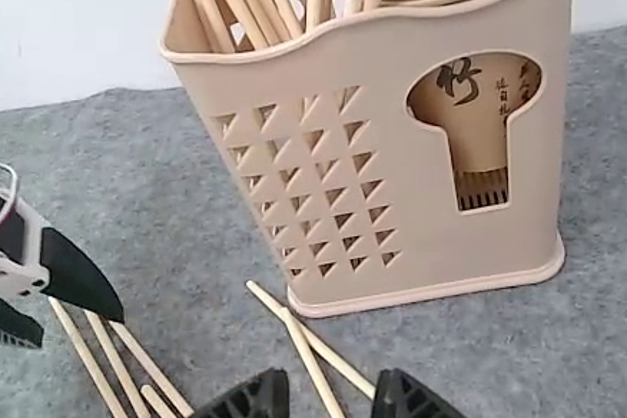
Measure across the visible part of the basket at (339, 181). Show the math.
Real span ≈ 13.2 cm
Edges: (222, 156), (562, 111)
Span in pixels = √((562 - 222)² + (156 - 111)²) = 343 px
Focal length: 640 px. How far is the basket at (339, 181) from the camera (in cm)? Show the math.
Distance = focal length · real span / span in pixels = 640 · 13.2 / 343 = 24.6 cm
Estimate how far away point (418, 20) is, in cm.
20.9
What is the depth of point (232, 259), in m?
0.379
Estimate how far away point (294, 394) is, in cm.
31.1
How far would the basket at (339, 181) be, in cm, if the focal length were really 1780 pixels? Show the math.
Distance = focal length · real span / span in pixels = 1780 · 13.2 / 343 = 68.5 cm
